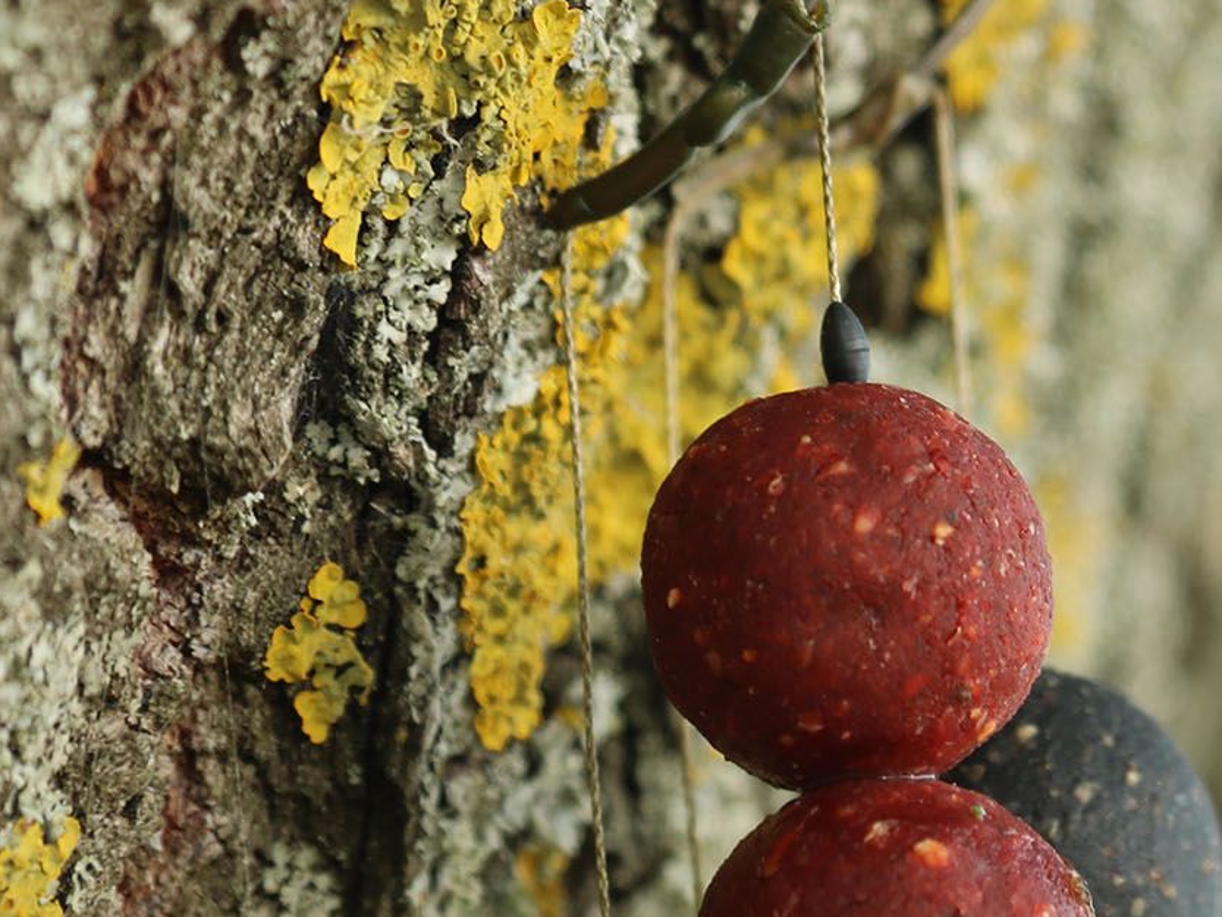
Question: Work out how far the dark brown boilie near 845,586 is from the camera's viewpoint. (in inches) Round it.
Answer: Maybe 6 inches.

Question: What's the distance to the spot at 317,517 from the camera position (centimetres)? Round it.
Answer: Approximately 17 centimetres.

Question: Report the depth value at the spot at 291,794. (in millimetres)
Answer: Its depth is about 178 millimetres.

